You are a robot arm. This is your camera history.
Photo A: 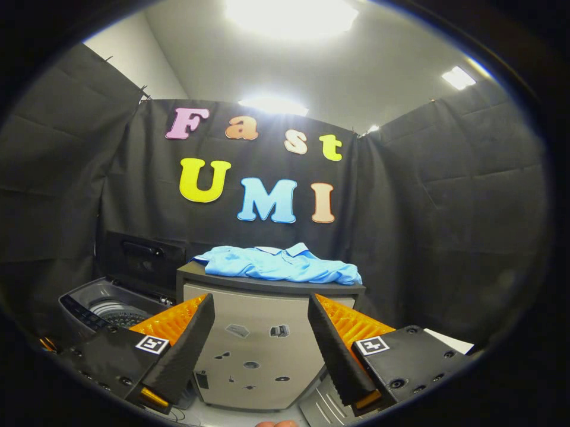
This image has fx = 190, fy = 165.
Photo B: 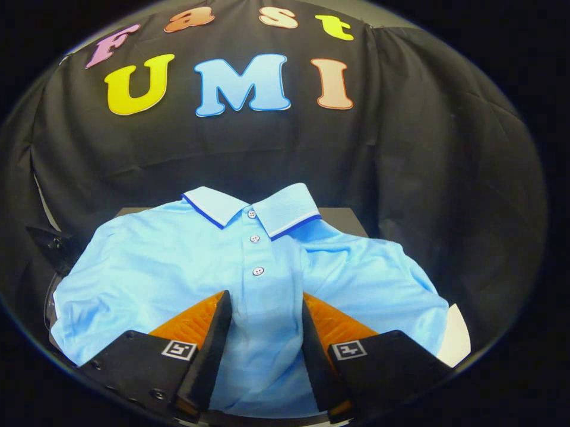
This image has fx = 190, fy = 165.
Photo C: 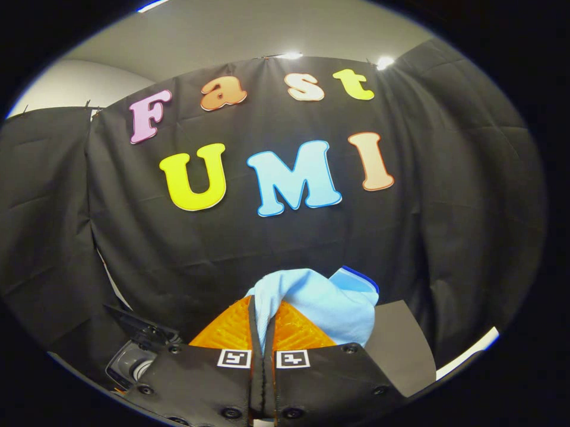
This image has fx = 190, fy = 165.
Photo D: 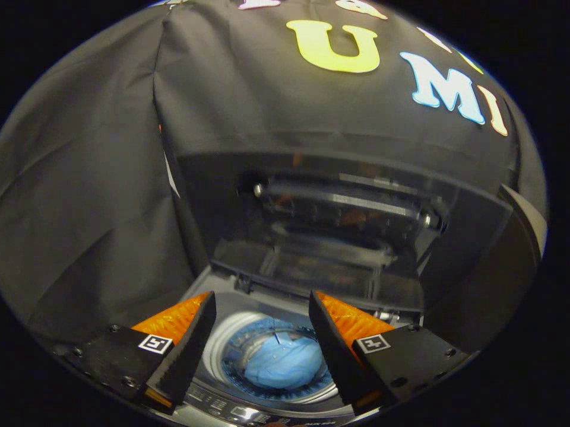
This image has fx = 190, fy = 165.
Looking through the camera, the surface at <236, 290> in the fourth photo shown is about 29.1 cm away.
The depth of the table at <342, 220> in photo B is 21.8 cm.
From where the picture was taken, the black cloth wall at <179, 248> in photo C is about 76.2 cm away.
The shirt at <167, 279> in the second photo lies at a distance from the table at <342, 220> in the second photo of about 19.4 cm.
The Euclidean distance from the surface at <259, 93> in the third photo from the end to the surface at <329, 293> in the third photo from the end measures 72.5 cm.
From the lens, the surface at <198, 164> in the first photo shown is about 106.3 cm away.
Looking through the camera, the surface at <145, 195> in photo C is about 69.9 cm away.
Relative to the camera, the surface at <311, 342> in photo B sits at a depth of 7.9 cm.
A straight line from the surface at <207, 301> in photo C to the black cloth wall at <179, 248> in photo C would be 33.7 cm long.
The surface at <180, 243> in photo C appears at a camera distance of 76.3 cm.
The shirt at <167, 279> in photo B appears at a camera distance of 12.6 cm.
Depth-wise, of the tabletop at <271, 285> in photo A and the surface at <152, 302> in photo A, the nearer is the tabletop at <271, 285> in photo A.
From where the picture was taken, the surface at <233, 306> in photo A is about 29.9 cm away.
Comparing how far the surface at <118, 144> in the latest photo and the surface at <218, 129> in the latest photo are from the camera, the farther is the surface at <218, 129> in the latest photo.
